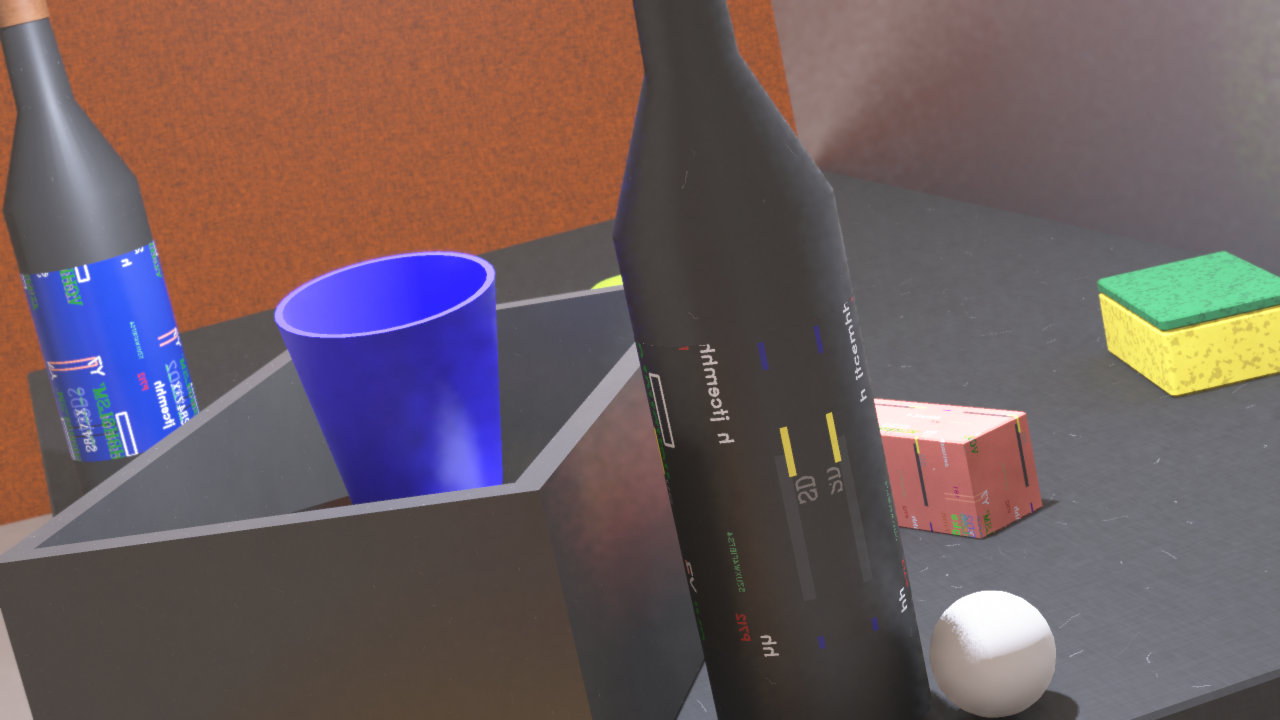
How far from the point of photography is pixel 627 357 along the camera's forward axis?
85.4 centimetres

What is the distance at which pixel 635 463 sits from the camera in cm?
81.1

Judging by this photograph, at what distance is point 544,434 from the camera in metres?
1.01

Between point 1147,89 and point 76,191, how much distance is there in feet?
2.09

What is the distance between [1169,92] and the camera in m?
1.33

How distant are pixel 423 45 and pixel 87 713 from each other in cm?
320.9

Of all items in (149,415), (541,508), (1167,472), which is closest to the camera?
(541,508)

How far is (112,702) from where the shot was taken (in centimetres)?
75.9

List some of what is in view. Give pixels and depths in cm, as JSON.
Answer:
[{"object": "ball", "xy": [992, 654], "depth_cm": 73.5}, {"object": "sponge", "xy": [1195, 322], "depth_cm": 105.9}]

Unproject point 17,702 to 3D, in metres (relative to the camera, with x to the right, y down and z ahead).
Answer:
(-0.839, 0.462, 2.987)

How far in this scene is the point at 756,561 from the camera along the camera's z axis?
738 millimetres

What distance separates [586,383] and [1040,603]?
9.70 inches

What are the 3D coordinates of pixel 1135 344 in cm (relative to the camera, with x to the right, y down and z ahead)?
(24.9, -0.8, 111.2)

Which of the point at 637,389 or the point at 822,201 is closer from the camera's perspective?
the point at 822,201

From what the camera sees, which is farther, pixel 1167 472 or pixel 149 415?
pixel 149 415

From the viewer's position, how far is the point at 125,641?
29.59 inches

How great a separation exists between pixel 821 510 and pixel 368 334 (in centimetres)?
19.5

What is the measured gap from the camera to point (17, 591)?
29.76 inches
